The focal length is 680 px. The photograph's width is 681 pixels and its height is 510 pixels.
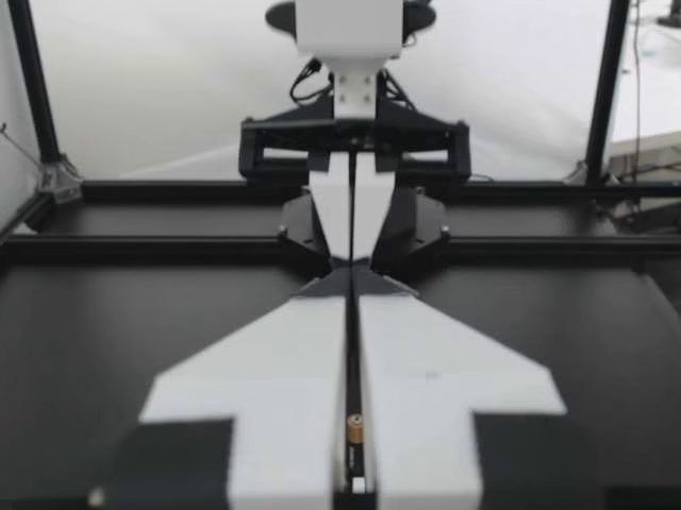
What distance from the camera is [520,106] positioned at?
956 mm

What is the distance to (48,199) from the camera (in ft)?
3.032

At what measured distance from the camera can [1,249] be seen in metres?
0.798

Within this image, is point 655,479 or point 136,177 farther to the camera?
point 136,177

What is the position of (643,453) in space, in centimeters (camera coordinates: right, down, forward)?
(21.4, 15.4, 51.6)

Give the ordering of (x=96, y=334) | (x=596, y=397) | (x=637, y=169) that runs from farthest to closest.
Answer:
(x=637, y=169)
(x=96, y=334)
(x=596, y=397)

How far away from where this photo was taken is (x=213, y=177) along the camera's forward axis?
1.002 m

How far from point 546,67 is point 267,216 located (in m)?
0.432

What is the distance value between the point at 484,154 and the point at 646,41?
1016 mm

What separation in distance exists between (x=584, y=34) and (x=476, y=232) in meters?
0.317

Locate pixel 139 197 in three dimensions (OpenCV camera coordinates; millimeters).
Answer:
(-311, -76, 952)

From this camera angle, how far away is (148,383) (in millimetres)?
599

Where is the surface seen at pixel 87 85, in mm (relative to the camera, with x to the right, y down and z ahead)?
(-376, -228, 930)

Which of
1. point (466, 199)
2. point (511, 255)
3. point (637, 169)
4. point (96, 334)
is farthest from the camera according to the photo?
point (637, 169)

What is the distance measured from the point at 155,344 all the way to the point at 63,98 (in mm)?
468

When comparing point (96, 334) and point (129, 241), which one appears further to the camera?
point (129, 241)

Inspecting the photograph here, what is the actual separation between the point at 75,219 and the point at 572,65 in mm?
702

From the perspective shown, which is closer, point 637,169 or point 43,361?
point 43,361

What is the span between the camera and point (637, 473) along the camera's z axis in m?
0.500

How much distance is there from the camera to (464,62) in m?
0.925

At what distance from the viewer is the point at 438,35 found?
35.69 inches

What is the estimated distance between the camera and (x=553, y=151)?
987 mm

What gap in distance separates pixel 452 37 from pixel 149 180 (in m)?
0.466
